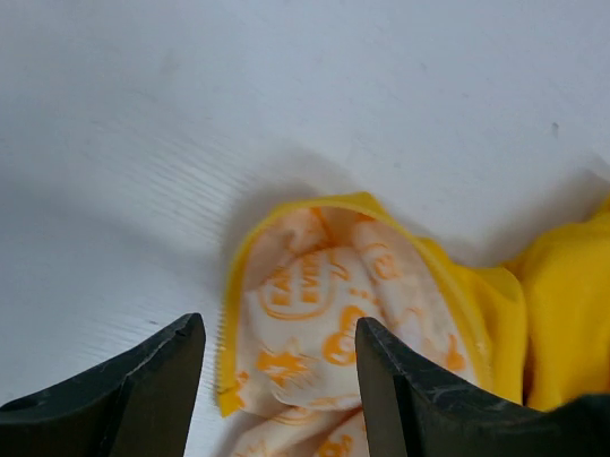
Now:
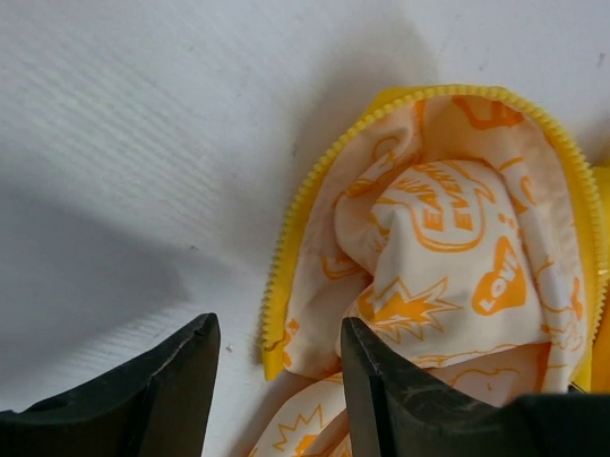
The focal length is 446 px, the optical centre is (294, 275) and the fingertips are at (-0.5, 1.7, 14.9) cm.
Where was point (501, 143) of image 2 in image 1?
[362, 234]
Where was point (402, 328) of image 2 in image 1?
[296, 376]
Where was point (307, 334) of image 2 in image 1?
[258, 382]
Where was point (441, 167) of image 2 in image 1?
[319, 255]
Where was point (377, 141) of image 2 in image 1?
[283, 239]
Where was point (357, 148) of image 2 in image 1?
[270, 245]
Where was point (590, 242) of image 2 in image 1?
[456, 306]
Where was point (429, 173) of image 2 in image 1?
[304, 261]
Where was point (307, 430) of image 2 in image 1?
out of view
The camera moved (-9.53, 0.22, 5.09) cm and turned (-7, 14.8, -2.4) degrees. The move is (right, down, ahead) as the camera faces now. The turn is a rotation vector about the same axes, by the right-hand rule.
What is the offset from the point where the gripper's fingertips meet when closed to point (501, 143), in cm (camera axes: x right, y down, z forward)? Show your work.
Same point in image 1: (362, 234)
Lens distortion: small
Corrected for the turn = (362, 234) rotated by (7, -14.8, 2.4) degrees = (249, 179)
Disparity in x = 249 - 501 = -252 px
Pixels from centre = 249 - 294 = -45 px
Depth = (focal length × move right - pixels from centre × move ahead) / disparity = (446 × (-9.53) - (-45) × 5.09) / (-252) = (-4250.38 - (-229.05)) / (-252) = -4021.33 / (-252) = 16.0 cm
Right of the camera = (x - centre x) × depth / focal length = (501 - 294) × 16.0 / 446 = 7.4 cm
Down from the camera = (y - centre y) × depth / focal length = (143 - 275) × 16.0 / 446 = -4.7 cm
From the fingertips = (right, down, depth) - fingertips = (7.4, -4.7, 16.0) - (-0.5, 1.7, 14.9) = (7.9, -6.4, 1.1) cm
Between the fingers? no
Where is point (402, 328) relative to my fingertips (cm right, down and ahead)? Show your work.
Same point in image 1: (296, 376)
Lens distortion: small
Corrected for the turn = (296, 376) rotated by (7, -14.8, 2.4) degrees = (176, 320)
Disparity in x = 176 - 402 = -226 px
Pixels from centre = 176 - 294 = -118 px
Depth = (focal length × move right - pixels from centre × move ahead) / disparity = (446 × (-9.53) - (-118) × 5.09) / (-226) = (-4250.38 - (-600.62)) / (-226) = -3649.76 / (-226) = 16.1 cm
Right of the camera = (x - centre x) × depth / focal length = (402 - 294) × 16.1 / 446 = 3.9 cm
Down from the camera = (y - centre y) × depth / focal length = (328 - 275) × 16.1 / 446 = 1.9 cm
From the fingertips = (right, down, depth) - fingertips = (3.9, 1.9, 16.1) - (-0.5, 1.7, 14.9) = (4.4, 0.2, 1.2) cm
Between the fingers? maybe
